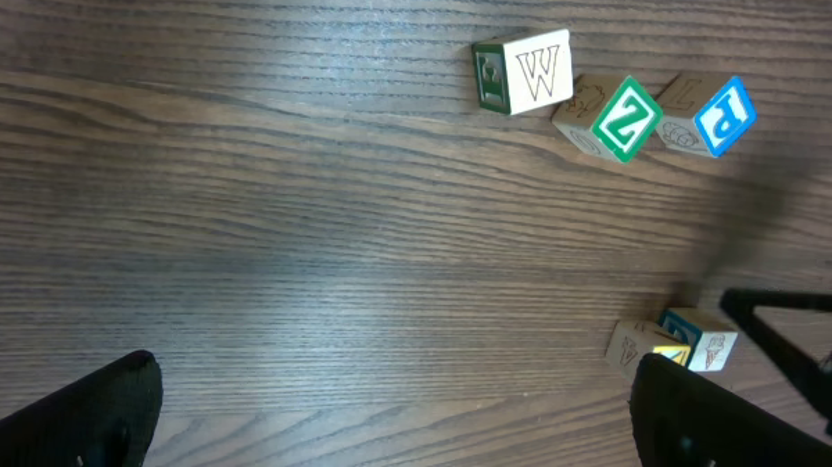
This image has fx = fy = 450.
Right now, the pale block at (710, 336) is 10 inches from the gripper tips.
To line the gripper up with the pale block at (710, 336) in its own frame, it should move 8 inches right and 4 inches down.
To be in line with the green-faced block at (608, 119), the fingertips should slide 4 inches right.
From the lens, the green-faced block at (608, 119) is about 8 inches away.
